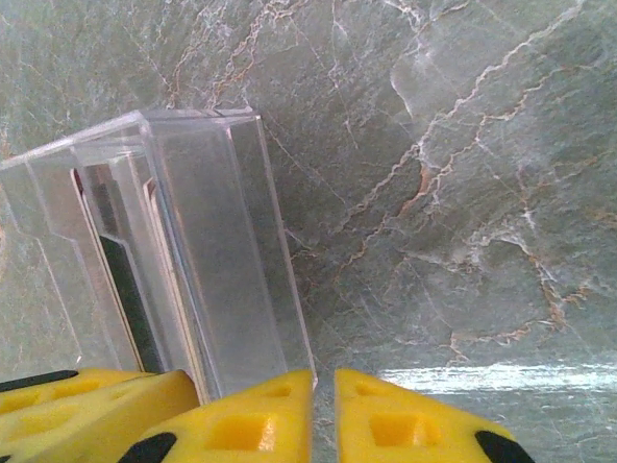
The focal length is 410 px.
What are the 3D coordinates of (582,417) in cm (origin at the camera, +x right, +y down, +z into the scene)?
(7.5, 5.1, 10.7)

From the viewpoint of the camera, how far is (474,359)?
0.392 feet

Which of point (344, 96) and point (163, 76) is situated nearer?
point (344, 96)

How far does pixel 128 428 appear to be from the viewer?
3.27 inches

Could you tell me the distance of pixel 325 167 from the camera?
0.13 metres

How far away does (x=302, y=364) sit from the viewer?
0.520ft

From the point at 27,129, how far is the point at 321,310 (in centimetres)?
18.9

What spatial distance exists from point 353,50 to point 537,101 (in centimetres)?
4.9

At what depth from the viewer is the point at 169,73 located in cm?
15.2

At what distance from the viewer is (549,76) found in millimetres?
89

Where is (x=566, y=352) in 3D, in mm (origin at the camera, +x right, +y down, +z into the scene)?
(68, 32, 105)

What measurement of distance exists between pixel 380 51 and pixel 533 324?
0.275ft

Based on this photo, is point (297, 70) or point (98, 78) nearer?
point (297, 70)

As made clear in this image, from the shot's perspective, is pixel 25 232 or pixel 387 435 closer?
pixel 387 435

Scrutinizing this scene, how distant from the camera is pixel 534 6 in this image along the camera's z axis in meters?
0.09

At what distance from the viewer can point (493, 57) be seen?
3.69 inches
